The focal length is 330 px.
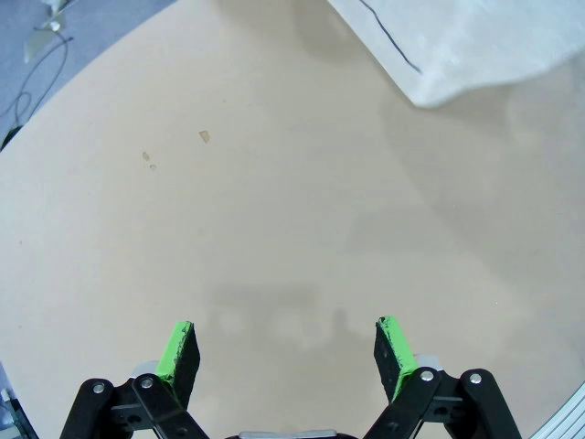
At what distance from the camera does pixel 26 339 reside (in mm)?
265

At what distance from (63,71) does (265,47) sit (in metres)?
1.663

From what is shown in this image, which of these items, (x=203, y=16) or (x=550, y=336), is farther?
(x=203, y=16)

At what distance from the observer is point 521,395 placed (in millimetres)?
206

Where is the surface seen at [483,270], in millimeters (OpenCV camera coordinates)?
(160, 35, 234)

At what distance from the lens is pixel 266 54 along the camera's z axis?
29.1 centimetres

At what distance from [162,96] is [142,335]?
0.223 metres

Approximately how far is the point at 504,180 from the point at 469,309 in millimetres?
116

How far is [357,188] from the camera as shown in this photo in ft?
0.845

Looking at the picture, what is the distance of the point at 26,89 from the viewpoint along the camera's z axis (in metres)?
1.330

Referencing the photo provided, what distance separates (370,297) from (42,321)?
31.8 centimetres

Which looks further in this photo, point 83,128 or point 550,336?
point 83,128

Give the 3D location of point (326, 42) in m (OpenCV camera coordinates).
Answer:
(0.040, -0.179, 0.287)

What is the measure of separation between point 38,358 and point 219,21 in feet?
1.334

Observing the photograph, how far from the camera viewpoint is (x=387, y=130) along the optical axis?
0.867ft

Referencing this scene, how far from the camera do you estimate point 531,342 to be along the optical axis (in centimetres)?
21.5

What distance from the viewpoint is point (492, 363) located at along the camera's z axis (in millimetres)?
221

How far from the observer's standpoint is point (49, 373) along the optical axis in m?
0.256

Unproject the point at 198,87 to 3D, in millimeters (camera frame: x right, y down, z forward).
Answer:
(-83, -133, 290)

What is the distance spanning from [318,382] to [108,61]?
1.291 feet
